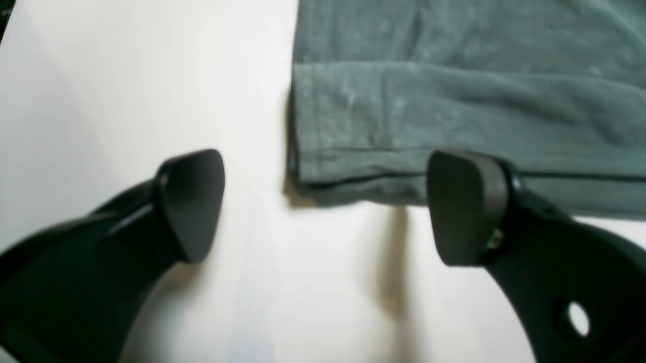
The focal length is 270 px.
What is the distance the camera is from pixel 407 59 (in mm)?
135

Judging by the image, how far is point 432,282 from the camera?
0.139m

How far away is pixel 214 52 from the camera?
14.4 cm

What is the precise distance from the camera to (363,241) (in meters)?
0.140

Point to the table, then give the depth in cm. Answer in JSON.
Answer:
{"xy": [126, 101], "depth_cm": 14.4}

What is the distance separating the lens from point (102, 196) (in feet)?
0.465

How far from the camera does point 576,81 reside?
13.4 centimetres

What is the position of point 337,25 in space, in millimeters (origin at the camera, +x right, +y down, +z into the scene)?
(5, -80, 137)

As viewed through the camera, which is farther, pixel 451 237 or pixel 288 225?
pixel 288 225

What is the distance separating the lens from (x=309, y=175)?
119 millimetres

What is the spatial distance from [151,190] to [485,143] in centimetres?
14.0

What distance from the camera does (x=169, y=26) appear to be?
0.145 m

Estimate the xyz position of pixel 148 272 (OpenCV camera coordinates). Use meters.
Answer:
(-0.045, 0.022, 0.069)

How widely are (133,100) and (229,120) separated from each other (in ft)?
0.173

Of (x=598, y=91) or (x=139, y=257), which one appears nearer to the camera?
(x=139, y=257)

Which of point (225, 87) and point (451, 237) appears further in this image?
point (225, 87)

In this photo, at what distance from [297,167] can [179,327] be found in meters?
0.103

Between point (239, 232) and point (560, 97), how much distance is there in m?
0.174
